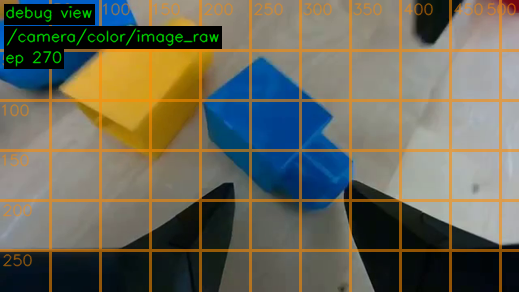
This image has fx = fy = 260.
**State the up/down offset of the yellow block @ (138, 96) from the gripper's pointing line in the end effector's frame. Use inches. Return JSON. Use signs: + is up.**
{"up_in": 1.6}

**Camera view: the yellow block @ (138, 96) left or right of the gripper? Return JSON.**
{"estimate": "left"}

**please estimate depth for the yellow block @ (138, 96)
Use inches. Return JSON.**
{"estimate_in": 3.6}

